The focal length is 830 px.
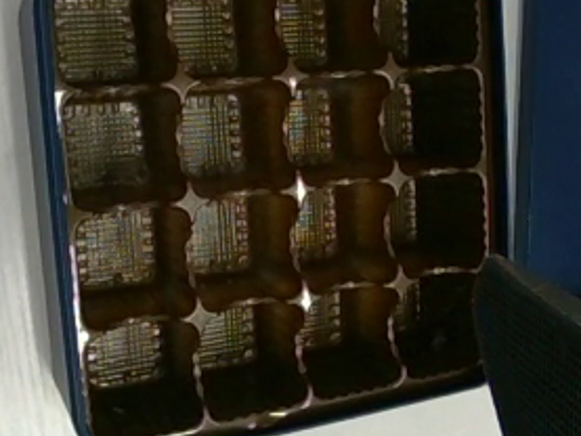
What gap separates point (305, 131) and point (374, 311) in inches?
3.21

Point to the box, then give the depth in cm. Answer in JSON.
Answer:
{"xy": [269, 189], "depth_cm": 32.1}

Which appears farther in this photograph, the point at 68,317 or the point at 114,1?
the point at 114,1

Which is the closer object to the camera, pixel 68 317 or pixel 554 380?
pixel 554 380

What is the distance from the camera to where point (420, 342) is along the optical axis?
36.2cm

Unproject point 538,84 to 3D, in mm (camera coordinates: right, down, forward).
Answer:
(122, -66, 412)

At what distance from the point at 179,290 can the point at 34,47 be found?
4.16 inches

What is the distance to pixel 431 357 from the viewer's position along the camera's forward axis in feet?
1.16

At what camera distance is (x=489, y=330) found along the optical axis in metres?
0.15

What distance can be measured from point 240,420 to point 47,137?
0.13m

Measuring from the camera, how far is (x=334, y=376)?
342 mm

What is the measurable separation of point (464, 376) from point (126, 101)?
7.02 inches

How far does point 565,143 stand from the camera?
1.388 feet

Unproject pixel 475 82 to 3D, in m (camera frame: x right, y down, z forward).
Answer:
(0.075, -0.056, 0.340)

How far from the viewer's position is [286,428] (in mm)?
316

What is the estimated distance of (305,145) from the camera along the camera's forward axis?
34.9 centimetres

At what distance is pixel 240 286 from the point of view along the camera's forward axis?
333mm
